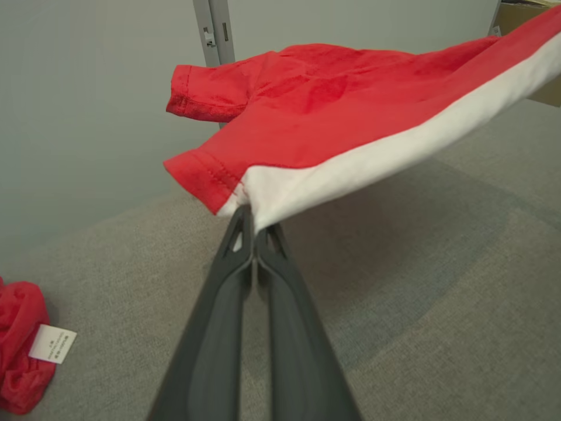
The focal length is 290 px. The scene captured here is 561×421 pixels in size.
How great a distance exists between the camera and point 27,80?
369mm

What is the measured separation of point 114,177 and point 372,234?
0.51 metres

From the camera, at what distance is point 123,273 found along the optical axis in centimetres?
24.4

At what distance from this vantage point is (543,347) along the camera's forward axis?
0.663 feet

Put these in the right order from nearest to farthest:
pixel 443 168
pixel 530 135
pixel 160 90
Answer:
1. pixel 443 168
2. pixel 530 135
3. pixel 160 90

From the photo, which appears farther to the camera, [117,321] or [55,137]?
[55,137]

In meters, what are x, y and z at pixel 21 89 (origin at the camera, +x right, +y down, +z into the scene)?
(-0.391, -0.184, 0.369)

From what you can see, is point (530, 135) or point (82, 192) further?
point (82, 192)

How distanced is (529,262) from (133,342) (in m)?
0.32

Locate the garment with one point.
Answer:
(339, 116)

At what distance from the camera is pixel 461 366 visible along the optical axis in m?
0.19

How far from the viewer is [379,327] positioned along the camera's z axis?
211 mm

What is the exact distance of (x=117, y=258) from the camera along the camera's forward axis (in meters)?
0.26

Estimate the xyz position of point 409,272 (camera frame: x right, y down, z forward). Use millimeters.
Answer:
(104, 50, 243)

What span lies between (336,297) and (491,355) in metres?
0.10

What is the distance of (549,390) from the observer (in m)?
0.18

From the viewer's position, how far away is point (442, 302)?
22.5 cm

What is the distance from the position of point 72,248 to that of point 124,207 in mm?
344
